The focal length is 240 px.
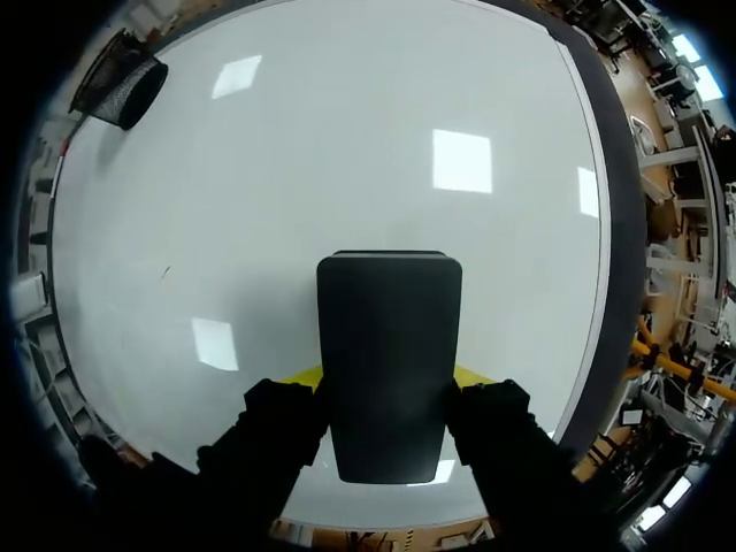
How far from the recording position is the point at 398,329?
80mm

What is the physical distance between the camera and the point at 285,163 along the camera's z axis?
0.12 meters

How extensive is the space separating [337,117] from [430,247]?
9.3 cm

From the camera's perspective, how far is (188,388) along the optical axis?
0.14 metres

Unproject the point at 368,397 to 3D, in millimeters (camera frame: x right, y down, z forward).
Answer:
(-5, 45, 82)

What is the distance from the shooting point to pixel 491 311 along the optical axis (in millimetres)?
135

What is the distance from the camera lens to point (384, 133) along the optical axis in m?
0.12

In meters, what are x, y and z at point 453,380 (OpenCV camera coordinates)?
(0.029, 0.042, 0.089)

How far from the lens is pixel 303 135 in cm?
11.8

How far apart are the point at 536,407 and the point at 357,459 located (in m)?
0.15

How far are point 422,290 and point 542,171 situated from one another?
0.417 ft

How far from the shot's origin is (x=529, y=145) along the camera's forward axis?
12.2cm

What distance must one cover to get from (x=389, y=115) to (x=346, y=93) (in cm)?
3.1

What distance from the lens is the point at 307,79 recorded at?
11.3 centimetres

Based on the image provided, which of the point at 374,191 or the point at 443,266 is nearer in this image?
the point at 443,266

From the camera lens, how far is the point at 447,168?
0.12m

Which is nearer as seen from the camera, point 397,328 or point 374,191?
point 397,328

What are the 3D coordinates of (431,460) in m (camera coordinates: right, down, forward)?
(0.022, 0.083, 0.084)

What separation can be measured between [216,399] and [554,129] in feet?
1.08

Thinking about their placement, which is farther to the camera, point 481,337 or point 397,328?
point 481,337

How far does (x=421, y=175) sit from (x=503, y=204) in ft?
0.17
